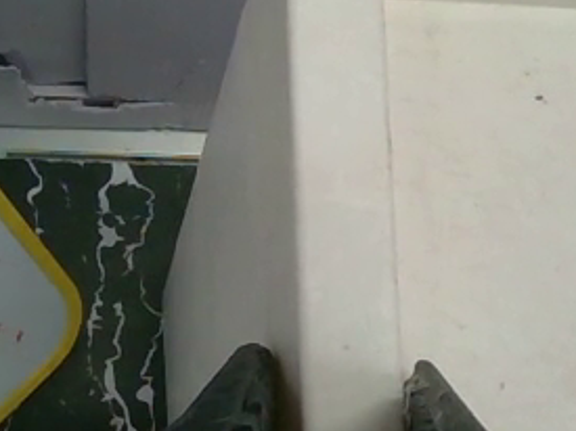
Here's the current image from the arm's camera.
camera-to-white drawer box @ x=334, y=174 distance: 12.6cm.
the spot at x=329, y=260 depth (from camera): 12.3cm.
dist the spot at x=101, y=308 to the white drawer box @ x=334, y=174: 27.7cm.
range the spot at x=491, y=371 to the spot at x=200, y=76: 25.7cm.
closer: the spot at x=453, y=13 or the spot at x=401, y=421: The spot at x=401, y=421.
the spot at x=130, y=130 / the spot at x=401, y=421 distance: 31.8cm.
